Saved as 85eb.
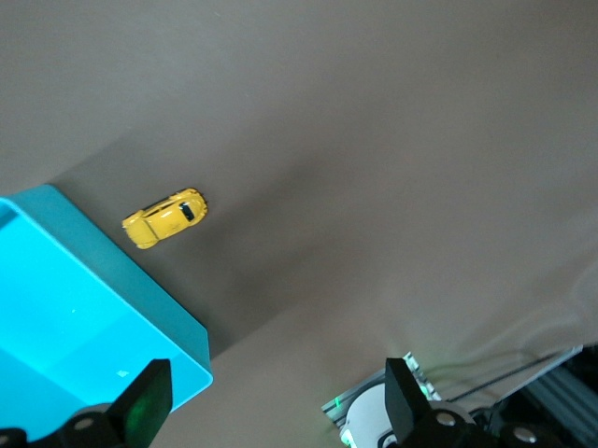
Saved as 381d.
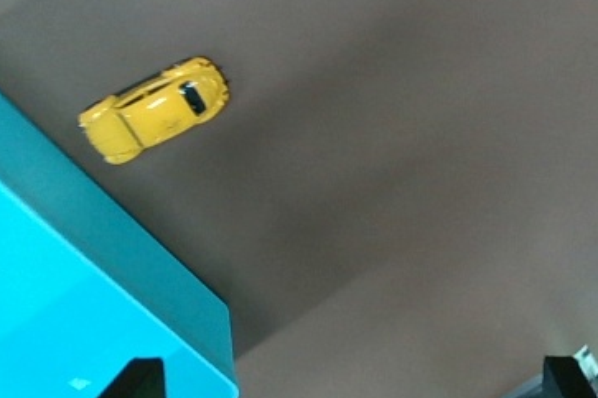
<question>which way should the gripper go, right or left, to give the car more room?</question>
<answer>right</answer>
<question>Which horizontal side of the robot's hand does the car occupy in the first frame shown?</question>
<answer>left</answer>
